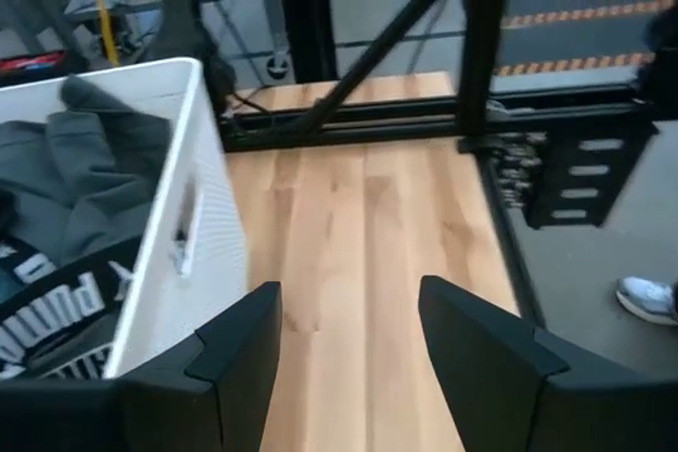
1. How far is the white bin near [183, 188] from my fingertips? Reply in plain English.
Around 206 mm to the white bin near [183, 188].
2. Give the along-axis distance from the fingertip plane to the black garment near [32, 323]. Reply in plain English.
151 mm ahead.
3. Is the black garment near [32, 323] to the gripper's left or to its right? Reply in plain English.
Hmm, left.
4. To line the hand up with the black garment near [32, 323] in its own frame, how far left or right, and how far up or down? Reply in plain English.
Move 215 mm to the left and 106 mm down.
